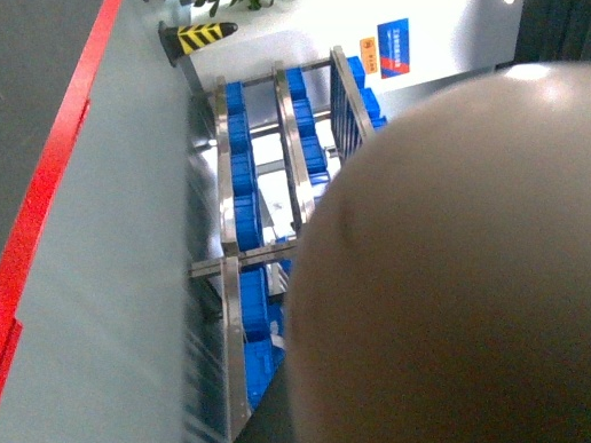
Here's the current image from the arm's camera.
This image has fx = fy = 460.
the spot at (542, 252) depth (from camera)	6.3 centimetres
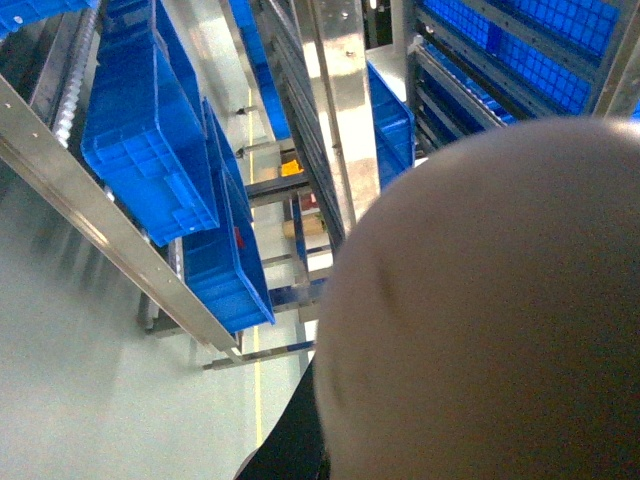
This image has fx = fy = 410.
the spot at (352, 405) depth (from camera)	7.2 centimetres
